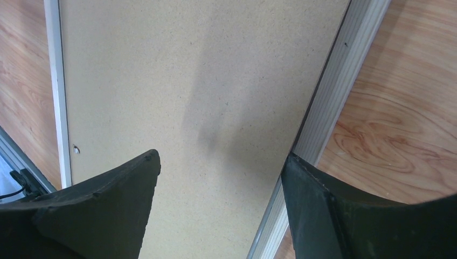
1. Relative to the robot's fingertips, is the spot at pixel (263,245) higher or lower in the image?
The spot at pixel (263,245) is lower in the image.
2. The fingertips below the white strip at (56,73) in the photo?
Yes.
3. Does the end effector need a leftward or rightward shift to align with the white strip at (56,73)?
Should be left.
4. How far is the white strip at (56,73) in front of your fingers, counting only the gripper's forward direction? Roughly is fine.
Around 16 cm forward.
